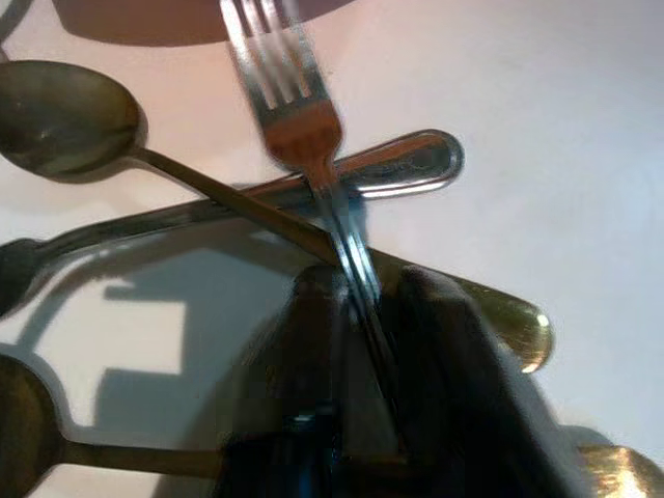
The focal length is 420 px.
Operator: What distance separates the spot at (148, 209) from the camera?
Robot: 0.121 metres.
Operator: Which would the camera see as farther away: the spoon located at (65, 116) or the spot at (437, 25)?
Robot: The spot at (437, 25).
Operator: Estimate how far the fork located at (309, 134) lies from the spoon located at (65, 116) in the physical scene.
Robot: 0.071 metres.
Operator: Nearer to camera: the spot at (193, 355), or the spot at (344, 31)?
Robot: The spot at (193, 355).
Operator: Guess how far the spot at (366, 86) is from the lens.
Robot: 0.133 metres.
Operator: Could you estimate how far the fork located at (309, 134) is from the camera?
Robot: 0.127 metres.
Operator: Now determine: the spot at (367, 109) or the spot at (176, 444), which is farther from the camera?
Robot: The spot at (367, 109).
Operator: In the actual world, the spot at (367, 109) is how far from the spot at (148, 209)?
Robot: 0.071 metres.
